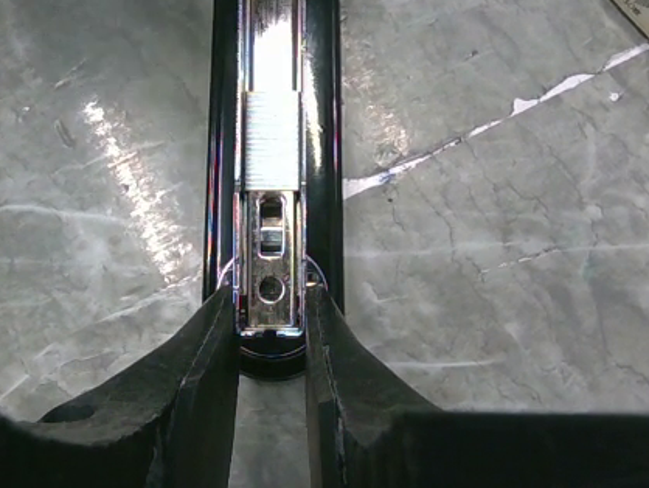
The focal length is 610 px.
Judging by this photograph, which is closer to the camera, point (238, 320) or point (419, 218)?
point (238, 320)

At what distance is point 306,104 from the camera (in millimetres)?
145

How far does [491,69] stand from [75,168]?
0.384 feet

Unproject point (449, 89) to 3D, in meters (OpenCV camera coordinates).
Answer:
(0.034, -0.042, 0.166)

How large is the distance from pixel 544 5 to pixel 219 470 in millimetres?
144

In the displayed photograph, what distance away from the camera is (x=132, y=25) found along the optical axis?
0.168 metres

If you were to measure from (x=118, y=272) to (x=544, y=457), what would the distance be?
14.8 cm

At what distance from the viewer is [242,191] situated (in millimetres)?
134

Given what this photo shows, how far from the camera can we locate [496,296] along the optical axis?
16.2cm

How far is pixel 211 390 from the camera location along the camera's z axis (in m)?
0.089

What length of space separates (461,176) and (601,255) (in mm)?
41

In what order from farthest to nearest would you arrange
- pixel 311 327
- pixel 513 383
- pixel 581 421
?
pixel 513 383, pixel 311 327, pixel 581 421

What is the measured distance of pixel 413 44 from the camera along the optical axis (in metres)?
0.166

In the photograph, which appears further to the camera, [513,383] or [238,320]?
[513,383]

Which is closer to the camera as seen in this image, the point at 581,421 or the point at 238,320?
the point at 581,421

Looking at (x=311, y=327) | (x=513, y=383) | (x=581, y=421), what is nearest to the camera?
(x=581, y=421)

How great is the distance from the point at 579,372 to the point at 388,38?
3.99 inches

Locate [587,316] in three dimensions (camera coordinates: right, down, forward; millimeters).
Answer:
(68, 19, 162)

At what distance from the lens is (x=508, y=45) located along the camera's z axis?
0.544 ft

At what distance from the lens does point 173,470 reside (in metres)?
0.063

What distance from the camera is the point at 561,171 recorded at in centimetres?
16.4

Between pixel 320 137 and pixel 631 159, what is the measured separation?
0.274ft

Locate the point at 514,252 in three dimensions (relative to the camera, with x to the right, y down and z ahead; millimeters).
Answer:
(50, 2, 163)
